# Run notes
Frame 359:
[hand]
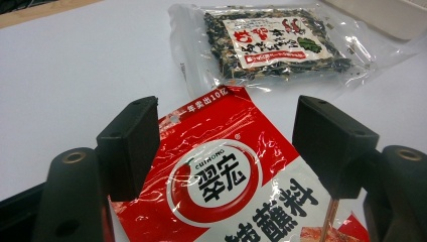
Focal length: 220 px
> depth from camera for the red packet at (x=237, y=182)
approx. 18.3 cm
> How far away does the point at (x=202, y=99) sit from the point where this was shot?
approx. 21.6 cm
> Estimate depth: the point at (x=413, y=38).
approx. 33.9 cm
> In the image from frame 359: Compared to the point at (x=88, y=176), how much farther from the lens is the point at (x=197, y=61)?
approx. 19.2 cm
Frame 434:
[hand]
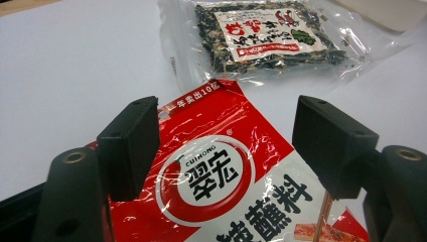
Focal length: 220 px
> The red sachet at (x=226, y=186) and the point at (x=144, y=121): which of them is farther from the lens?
the red sachet at (x=226, y=186)
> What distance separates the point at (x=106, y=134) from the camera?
approx. 7.4 cm
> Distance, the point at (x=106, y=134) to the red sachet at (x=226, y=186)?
approx. 11.9 cm
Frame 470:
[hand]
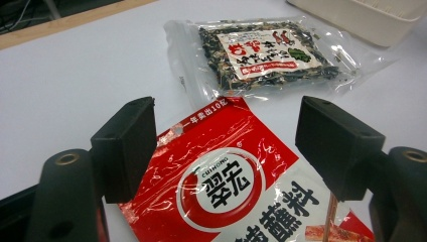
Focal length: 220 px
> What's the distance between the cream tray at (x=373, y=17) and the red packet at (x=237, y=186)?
approx. 34.3 cm
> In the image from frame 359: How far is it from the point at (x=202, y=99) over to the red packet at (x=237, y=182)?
approx. 8.6 cm
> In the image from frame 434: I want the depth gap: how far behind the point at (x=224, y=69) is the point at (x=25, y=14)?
approx. 4.8 cm
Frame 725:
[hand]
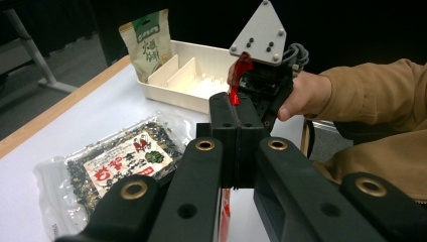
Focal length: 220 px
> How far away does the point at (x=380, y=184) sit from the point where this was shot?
approx. 6.0 cm
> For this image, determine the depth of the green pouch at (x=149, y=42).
approx. 49.2 cm
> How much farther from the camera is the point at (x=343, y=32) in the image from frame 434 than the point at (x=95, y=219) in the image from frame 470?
24.2 cm
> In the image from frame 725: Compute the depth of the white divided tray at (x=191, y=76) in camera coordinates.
approx. 55.5 cm
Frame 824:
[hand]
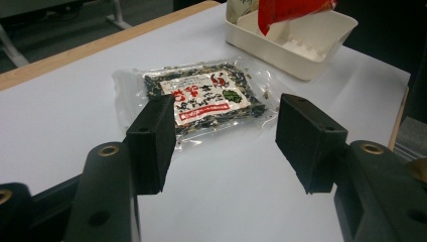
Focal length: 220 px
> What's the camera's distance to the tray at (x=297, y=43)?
approx. 51.3 cm
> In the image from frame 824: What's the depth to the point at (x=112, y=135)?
approx. 29.9 cm
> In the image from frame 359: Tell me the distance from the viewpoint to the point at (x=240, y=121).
approx. 21.4 cm
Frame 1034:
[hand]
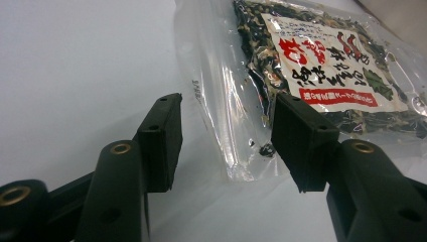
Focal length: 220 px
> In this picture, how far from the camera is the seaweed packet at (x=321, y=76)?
approx. 17.5 cm
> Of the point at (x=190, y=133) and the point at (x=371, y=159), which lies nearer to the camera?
the point at (x=371, y=159)
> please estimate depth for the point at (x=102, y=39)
approx. 14.2 cm
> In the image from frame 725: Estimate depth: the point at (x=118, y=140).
approx. 40.9 cm
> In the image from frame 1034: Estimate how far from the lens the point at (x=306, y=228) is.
approx. 12.8 cm
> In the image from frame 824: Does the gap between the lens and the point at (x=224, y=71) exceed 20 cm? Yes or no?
yes
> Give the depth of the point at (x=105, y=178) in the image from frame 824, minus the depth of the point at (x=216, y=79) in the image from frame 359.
-17.8 cm
